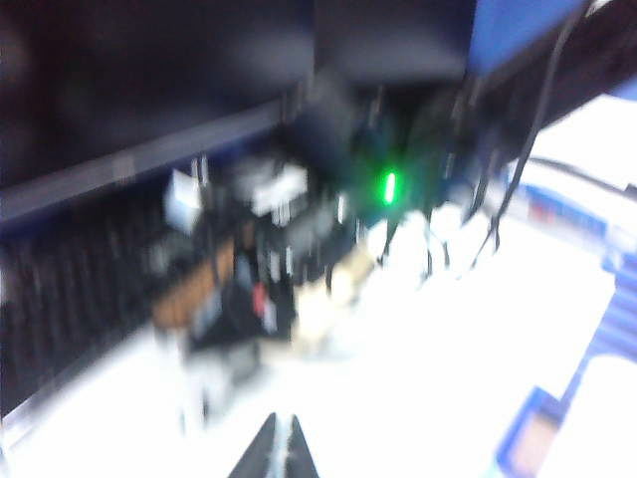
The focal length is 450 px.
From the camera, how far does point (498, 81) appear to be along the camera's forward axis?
27.9 cm

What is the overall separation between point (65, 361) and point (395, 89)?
627 millimetres

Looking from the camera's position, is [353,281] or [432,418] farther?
[353,281]

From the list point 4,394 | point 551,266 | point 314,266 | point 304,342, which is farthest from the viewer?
point 551,266

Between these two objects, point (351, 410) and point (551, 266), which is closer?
point (351, 410)

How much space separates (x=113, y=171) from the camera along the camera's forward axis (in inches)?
19.19

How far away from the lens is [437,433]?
0.40 m

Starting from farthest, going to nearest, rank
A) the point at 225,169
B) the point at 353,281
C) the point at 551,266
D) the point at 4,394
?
the point at 225,169, the point at 551,266, the point at 353,281, the point at 4,394

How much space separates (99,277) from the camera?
492 millimetres

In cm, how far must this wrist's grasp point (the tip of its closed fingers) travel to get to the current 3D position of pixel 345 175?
23.1

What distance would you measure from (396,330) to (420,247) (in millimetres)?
157

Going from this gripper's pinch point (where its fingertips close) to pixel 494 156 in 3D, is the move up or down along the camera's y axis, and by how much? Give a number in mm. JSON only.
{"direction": "up", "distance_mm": 89}

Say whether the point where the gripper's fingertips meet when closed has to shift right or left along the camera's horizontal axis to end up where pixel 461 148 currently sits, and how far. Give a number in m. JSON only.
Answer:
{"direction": "right", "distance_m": 0.092}

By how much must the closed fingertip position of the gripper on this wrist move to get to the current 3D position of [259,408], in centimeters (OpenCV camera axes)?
(-5.3, 11.7, 32.2)

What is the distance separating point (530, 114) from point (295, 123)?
0.14m

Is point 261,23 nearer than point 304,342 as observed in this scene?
No

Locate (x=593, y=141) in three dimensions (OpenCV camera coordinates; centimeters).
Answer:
(40.0, -14.7, 68.1)

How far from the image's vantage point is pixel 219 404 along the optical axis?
0.42 meters

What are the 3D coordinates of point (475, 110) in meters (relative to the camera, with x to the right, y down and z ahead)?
(0.088, -0.077, 0.270)

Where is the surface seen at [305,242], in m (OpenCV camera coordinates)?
(-0.016, 0.002, 0.322)

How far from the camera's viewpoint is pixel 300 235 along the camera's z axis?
322mm

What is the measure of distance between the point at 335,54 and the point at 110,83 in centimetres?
32.9

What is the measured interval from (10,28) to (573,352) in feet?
1.98

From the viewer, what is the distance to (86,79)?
1.407ft

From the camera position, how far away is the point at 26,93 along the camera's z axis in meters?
0.40

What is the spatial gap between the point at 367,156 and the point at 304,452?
0.24m

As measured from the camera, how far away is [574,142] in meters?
0.69
